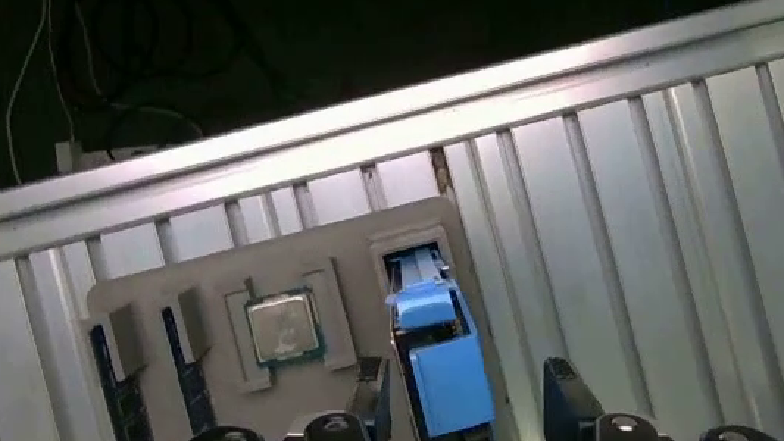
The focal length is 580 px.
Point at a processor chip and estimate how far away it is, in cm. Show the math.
Location: (281, 319)
Edges: (276, 296), (290, 359)
Apparent size = sqrt((290 - 276)^2 + (359 - 296)^2) = 65 px
Physical size ≈ 3.5 cm
Depth = focal length * physical size / apparent size = 580 * 3.5 / 65 = 31.2 cm
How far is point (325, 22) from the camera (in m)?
1.160
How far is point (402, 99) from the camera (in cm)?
33.3
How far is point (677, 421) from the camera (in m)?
0.336
